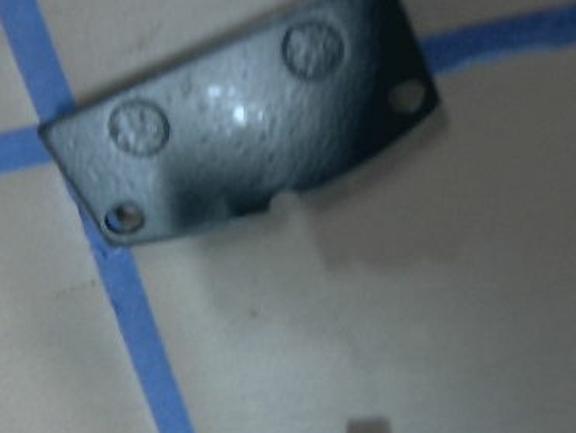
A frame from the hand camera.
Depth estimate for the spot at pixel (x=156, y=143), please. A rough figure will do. That's 174 millimeters.
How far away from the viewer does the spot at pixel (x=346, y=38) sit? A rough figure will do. It's roughly 164 millimeters from the lens.
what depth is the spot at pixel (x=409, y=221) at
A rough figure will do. The camera is 187 millimeters from the spot at pixel (x=409, y=221).
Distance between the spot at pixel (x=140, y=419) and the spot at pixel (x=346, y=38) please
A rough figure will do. ~123 millimeters
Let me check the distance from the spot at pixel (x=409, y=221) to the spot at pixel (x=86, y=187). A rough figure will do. Just about 81 millimeters.
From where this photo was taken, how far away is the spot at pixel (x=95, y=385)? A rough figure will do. Close to 207 millimeters.
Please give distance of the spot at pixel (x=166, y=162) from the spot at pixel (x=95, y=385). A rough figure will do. Best guess: 73 millimeters.
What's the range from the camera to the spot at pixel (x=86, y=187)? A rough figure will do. Depth: 178 millimeters.
